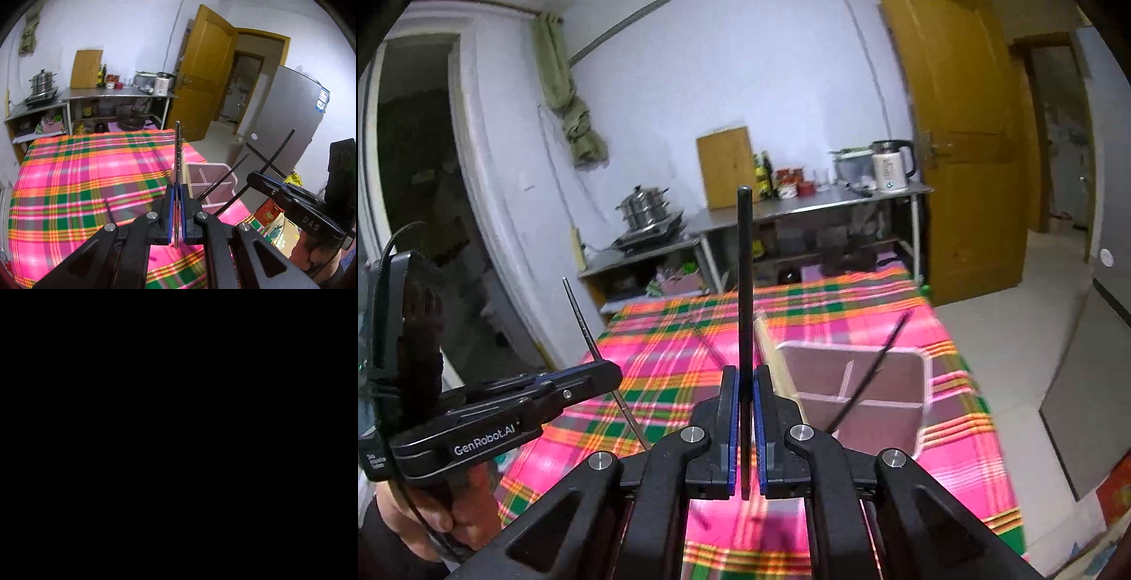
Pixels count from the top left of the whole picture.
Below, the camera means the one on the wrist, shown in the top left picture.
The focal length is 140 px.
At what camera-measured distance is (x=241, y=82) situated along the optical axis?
3.164 m

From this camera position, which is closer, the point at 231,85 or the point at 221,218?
the point at 221,218

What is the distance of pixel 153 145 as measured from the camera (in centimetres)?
57.5

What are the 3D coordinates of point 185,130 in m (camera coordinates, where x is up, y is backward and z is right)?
(0.322, -1.917, 0.138)

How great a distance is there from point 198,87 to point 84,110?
137.5cm

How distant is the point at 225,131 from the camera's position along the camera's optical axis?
3.002m

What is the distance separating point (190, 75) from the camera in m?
1.411

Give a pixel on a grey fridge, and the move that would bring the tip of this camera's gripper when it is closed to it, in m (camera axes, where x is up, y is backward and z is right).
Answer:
(282,111), offset (0.347, -0.634, 0.806)

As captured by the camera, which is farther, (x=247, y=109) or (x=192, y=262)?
(x=247, y=109)

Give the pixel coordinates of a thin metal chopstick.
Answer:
(177, 151)

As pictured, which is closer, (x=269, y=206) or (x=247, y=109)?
(x=269, y=206)

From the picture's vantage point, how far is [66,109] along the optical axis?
2.738 ft

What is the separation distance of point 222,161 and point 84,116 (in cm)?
189.3

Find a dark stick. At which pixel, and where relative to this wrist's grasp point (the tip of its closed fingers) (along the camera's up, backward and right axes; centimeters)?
(108,208), offset (-10.5, -16.6, -17.1)

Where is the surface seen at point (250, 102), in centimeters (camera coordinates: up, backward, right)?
(110.3, -250.2, 160.4)

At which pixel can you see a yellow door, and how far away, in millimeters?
(200, 73), 1458 millimeters

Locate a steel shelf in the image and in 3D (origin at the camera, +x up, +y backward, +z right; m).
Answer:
(116, 96), at (0.492, -1.029, -0.516)

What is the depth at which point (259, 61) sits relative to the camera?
2174 millimetres

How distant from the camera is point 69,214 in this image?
0.784 feet

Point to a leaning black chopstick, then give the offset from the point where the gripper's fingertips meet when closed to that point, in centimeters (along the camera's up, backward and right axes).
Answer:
(225, 177), offset (-1.5, -13.0, 9.9)

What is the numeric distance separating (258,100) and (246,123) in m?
0.617

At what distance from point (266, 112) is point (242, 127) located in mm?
2097

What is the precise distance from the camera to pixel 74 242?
0.192 meters
